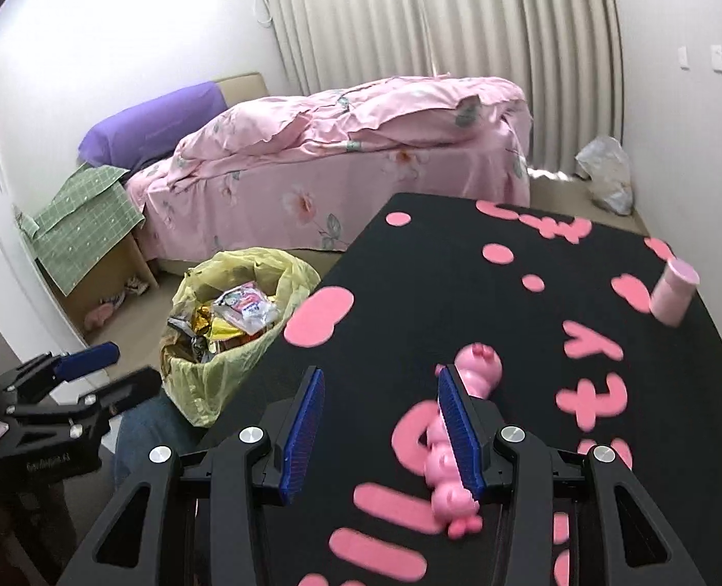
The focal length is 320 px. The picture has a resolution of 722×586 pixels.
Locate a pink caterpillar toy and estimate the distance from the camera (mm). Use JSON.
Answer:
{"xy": [442, 467], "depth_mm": 169}

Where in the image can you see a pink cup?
(677, 294)

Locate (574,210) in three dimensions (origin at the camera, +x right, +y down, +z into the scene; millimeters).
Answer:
(1178, -464, 1438)

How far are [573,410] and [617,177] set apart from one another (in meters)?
1.797

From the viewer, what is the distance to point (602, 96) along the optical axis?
134.5cm

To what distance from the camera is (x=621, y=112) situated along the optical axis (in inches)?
51.69

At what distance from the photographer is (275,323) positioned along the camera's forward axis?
37.0cm

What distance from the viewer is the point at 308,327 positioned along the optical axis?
0.315m

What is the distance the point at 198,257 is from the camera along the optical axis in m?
1.263

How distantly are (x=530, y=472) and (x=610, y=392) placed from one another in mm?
230

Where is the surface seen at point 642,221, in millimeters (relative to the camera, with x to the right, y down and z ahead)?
(1469, -385, 1151)

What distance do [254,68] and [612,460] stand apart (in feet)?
10.022

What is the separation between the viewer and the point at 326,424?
0.229 m

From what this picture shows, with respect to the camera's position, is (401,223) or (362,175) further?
(362,175)

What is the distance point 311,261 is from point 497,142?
23.28 inches

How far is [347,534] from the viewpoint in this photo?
159 mm

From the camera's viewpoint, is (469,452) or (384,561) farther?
(384,561)

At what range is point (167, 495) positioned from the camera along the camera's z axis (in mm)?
50

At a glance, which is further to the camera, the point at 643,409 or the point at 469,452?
the point at 643,409
